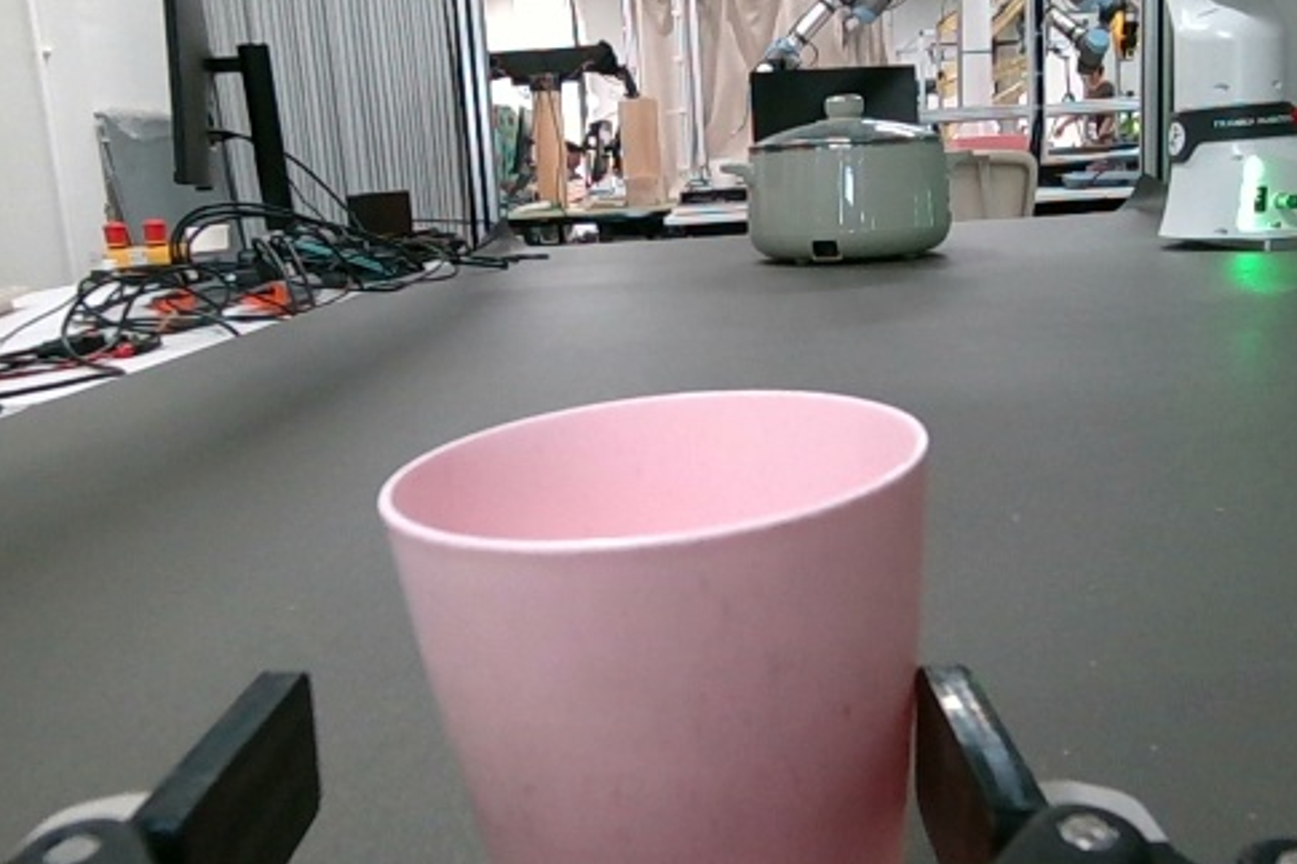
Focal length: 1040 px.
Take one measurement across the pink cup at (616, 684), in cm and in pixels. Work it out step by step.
True size ≈ 6.1 cm
Edges: (431, 684), (910, 684)
Apparent size = 910 - 431 = 479 px
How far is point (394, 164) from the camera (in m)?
2.961
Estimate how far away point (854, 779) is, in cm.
12.7
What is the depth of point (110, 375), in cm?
78.4
